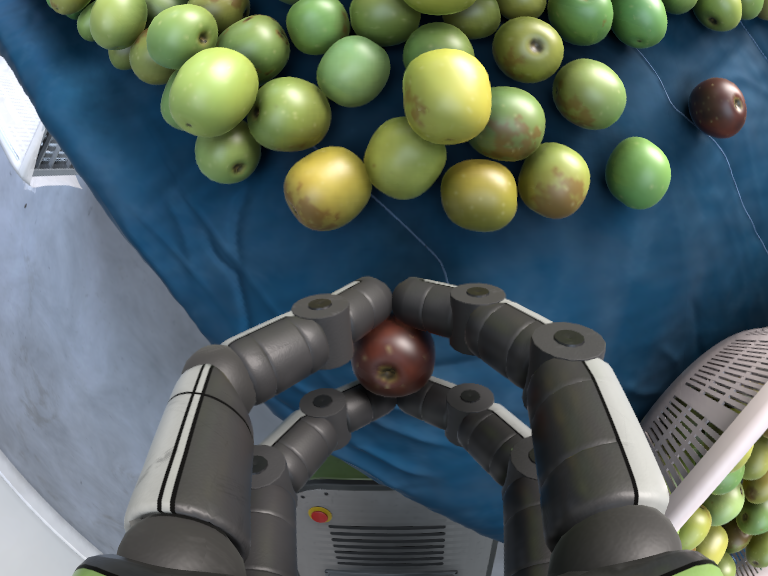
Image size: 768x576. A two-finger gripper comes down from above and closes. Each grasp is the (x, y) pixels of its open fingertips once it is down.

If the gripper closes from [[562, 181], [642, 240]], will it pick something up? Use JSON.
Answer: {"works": false, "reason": "slips"}

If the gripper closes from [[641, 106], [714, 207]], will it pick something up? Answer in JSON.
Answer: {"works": false, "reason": "misses"}

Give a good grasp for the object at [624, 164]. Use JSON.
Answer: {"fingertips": [[615, 115], [627, 229]]}

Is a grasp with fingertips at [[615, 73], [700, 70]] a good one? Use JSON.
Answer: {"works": false, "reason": "slips"}

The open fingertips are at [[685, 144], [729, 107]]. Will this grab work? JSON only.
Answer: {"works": true}

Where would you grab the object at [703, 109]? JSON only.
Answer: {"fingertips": [[683, 151], [717, 74]]}

